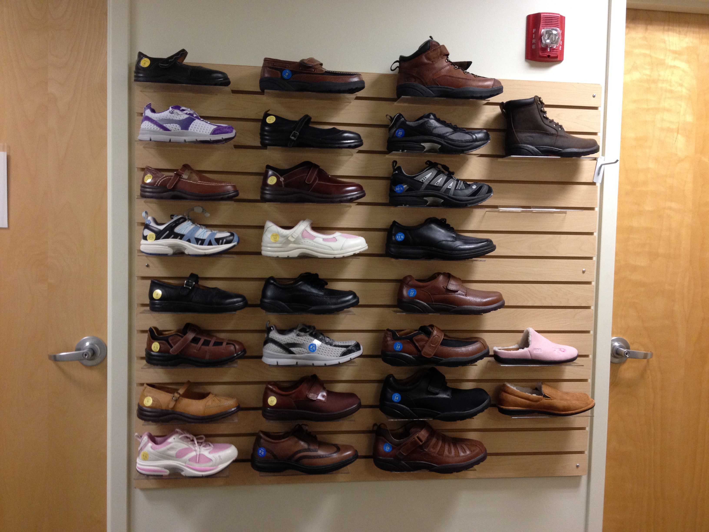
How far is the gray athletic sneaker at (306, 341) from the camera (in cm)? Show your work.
Opposite edges: (263, 343), (362, 348)
Physical size across the line of sight ≈ 28.5 cm
Size in the image = √((362 - 263)² + (348 - 343)²) = 99 px
Focal length ≈ 720 px
Depth = focal length · physical size / size in the image = 720 · 28.5 / 99 = 207.3 cm
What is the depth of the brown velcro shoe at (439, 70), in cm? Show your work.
Opposite edges: (396, 83), (503, 87)
Physical size across the line of sight ≈ 30.5 cm
Size in the image = √((503 - 396)² + (87 - 83)²) = 107 px
Depth = focal length · physical size / size in the image = 720 · 30.5 / 107 = 205.2 cm
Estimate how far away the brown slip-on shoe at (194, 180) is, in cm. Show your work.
Opposite edges: (141, 181), (235, 185)
Physical size across the line of sight ≈ 26.3 cm
Size in the image = √((235 - 141)² + (185 - 181)²) = 94 px
Depth = focal length · physical size / size in the image = 720 · 26.3 / 94 = 201.4 cm
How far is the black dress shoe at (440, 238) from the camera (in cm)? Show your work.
Opposite edges: (386, 243), (496, 245)
Physical size across the line of sight ≈ 32.0 cm
Size in the image = √((496 - 386)² + (245 - 243)²) = 110 px
Depth = focal length · physical size / size in the image = 720 · 32.0 / 110 = 209.5 cm
